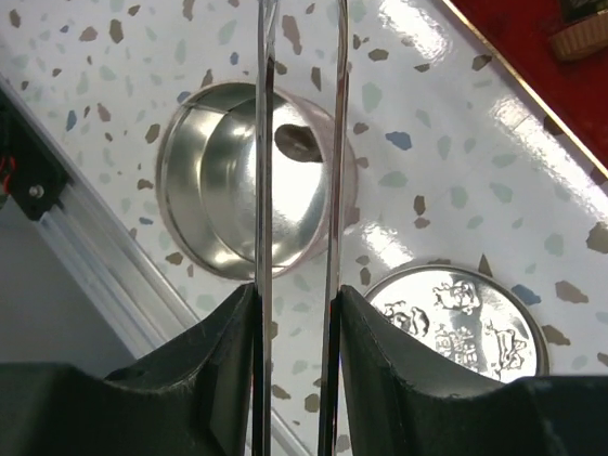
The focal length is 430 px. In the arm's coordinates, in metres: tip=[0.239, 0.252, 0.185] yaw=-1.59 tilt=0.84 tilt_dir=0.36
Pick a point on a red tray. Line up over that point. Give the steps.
Red tray: pixel (590, 95)
Where the gripper would land: (390, 242)
Error right in the image ≈ 0.118 m
Error up in the image ≈ 0.093 m
Image right, in the arm's axes = (cos(yaw), sin(yaw)) = (cos(-1.59), sin(-1.59)) = (-0.019, -1.000)
Image up, in the arm's axes = (-sin(yaw), cos(yaw)) = (1.000, -0.019)
Move = error right × image right + error up × image up = 0.118 × (-0.019, -1.000) + 0.093 × (1.000, -0.019) = (0.091, -0.120) m
New position = tip + move = (0.239, 0.252) + (0.091, -0.120) = (0.330, 0.132) m
Distance to move = √(0.091² + (-0.120)²) = 0.151 m
Lined up before moving (within 0.02 m)? 0.151 ≥ 0.02, so no
